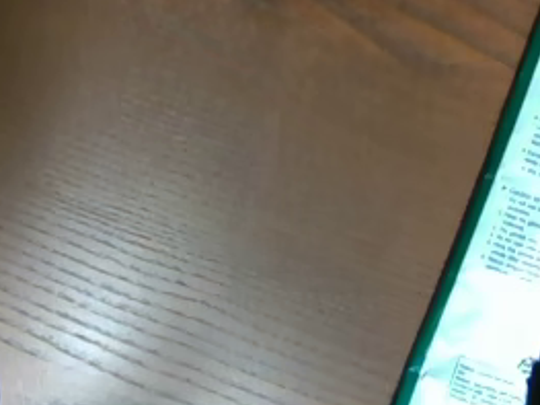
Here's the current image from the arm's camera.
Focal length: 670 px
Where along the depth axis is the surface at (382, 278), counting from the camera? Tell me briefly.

The distance between the lens and the surface at (382, 278) is 31.2 centimetres.

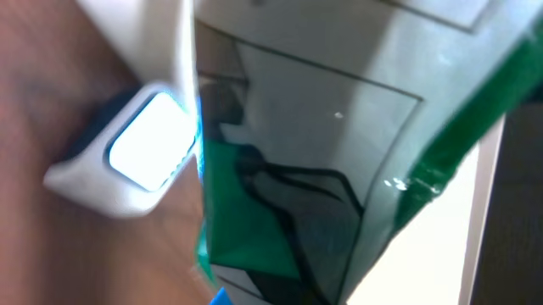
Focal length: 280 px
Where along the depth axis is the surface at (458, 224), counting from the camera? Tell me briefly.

The distance between the lens and the surface at (458, 224) is 35.1 centimetres.

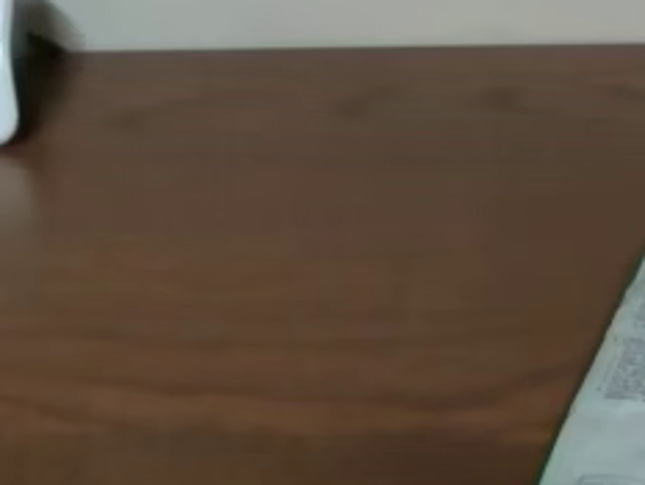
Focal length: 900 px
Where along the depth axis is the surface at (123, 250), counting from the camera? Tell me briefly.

The distance between the lens and the surface at (123, 250) is 41.7 centimetres.

